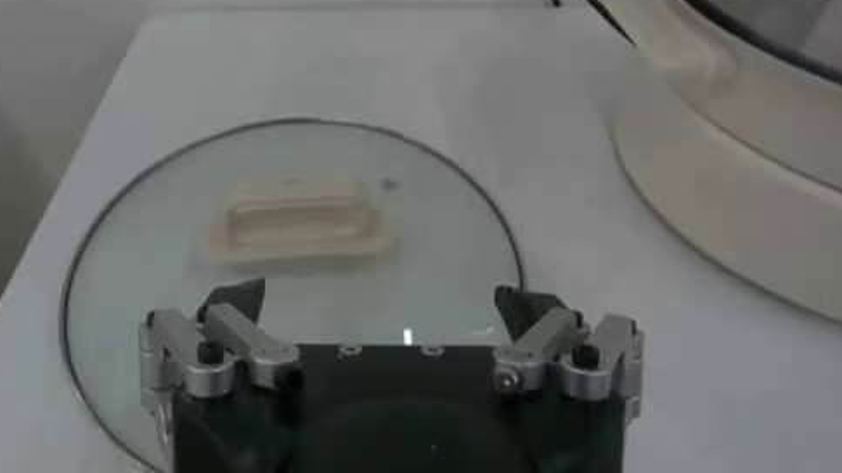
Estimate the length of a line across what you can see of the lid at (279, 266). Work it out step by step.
Real size ≈ 27.1 cm
Endpoints: (63, 346), (484, 192)
Size in the image = √((484 - 63)² + (346 - 192)²) = 448 px
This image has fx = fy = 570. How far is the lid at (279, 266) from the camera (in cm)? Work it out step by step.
Depth = focal length × real size / size in the image = 570 × 27.1 / 448 = 34.5 cm
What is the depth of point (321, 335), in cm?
30.9
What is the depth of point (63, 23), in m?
0.570
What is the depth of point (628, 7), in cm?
36.1
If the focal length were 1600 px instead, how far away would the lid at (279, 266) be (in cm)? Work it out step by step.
Depth = focal length × real size / size in the image = 1600 × 27.1 / 448 = 96.8 cm
